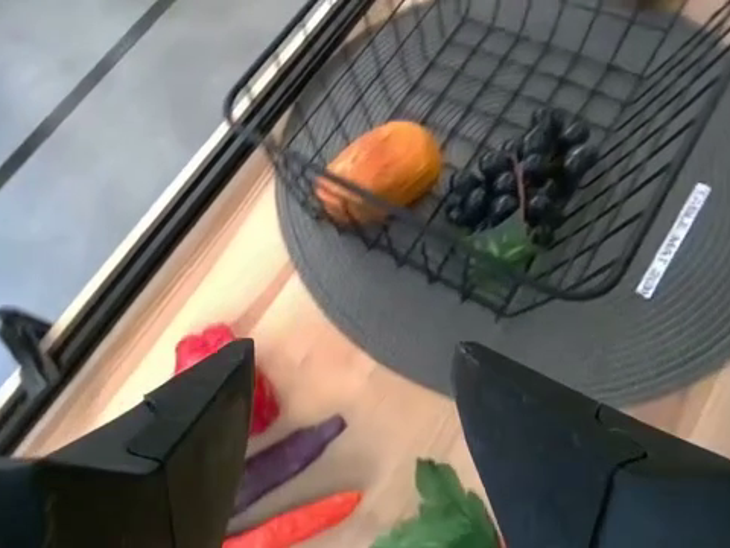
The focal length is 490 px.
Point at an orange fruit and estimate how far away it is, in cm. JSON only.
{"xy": [384, 165], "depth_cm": 32.3}
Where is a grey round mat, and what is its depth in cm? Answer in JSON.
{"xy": [726, 289], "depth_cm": 30.9}
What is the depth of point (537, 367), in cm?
31.2
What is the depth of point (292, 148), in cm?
40.7
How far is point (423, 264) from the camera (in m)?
0.351
